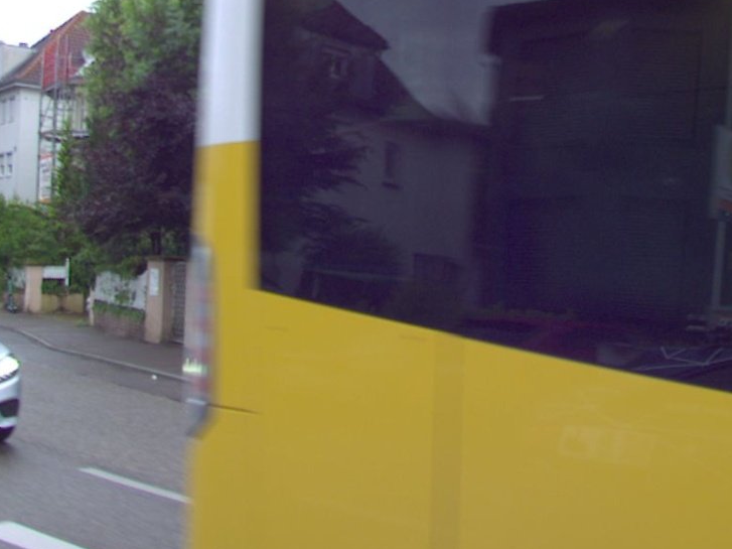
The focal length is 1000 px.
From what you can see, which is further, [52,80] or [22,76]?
[22,76]

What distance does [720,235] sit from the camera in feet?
7.98

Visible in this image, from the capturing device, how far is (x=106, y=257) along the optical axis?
2487 centimetres

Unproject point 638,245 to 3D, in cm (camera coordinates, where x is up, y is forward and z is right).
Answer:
(7, 236, 64)

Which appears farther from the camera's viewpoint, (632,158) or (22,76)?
(22,76)

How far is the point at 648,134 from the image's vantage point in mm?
2314

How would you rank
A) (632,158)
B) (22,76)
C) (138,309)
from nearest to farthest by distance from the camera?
(632,158), (138,309), (22,76)

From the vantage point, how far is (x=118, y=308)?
78.9 feet

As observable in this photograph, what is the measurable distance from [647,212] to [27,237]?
33.5m

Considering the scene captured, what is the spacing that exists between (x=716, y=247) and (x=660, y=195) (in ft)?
0.78

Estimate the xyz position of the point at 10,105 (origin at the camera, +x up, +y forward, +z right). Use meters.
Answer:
(8.60, 51.64, -18.50)

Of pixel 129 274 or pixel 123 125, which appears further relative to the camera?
pixel 129 274

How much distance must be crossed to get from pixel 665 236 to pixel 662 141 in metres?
0.22

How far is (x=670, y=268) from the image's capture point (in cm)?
244

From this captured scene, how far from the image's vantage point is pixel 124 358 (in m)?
16.9

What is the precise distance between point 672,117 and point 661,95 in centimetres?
6

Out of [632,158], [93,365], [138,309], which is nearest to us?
[632,158]

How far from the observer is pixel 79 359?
16248mm

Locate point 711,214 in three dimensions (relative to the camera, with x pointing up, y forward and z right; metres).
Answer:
(0.13, 2.29, 0.79)

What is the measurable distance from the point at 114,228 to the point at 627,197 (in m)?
21.7

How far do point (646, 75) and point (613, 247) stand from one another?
42 centimetres

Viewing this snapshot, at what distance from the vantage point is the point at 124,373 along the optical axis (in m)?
14.4

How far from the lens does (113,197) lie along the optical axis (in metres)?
19.5
